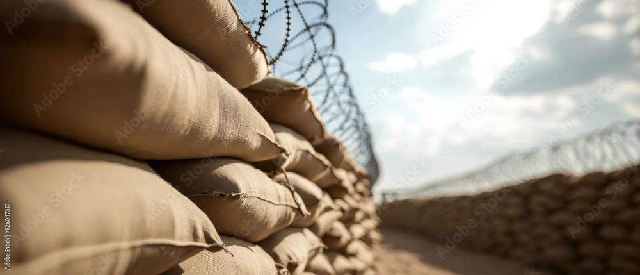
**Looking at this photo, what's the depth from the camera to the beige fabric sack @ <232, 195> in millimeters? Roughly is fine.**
932 mm

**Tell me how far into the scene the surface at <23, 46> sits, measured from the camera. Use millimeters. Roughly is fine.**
567 mm

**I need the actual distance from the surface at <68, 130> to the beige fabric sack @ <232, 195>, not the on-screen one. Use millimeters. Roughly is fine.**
386 mm

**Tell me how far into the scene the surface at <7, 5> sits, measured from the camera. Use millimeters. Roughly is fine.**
548 mm

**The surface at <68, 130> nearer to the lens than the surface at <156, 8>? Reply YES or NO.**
YES

